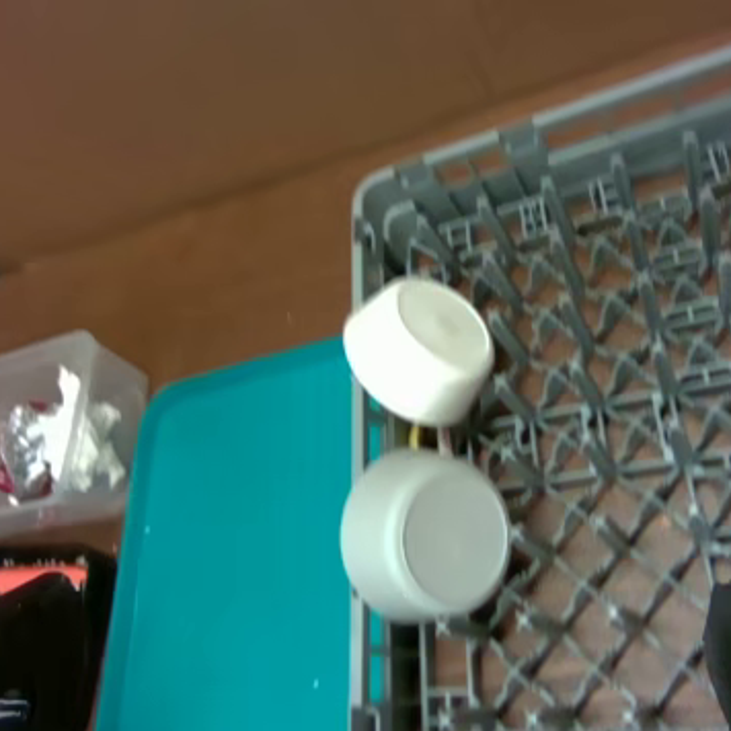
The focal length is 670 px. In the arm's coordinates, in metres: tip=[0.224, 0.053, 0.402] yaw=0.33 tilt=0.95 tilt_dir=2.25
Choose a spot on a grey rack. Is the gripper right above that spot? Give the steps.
Grey rack: pixel (635, 502)
Where the gripper would land: (661, 666)
Error right in the picture ≈ -0.002 m
Error up in the picture ≈ 0.105 m
Picture right, in the arm's axes = (cos(yaw), sin(yaw)) = (cos(0.33), sin(0.33)) = (0.946, 0.324)
Picture up, in the arm's axes = (-sin(yaw), cos(yaw)) = (-0.324, 0.946)
Move = error right * picture right + error up * picture up = -0.002 * (0.946, 0.324) + 0.105 * (-0.324, 0.946) = (-0.036, 0.099) m
Goal = tip + move = (0.224, 0.053) + (-0.036, 0.099) = (0.188, 0.152) m
Distance to move = sqrt((-0.036)^2 + 0.099^2) = 0.105 m
Lined up (within 0.02 m)? 0.105 >= 0.02, so no
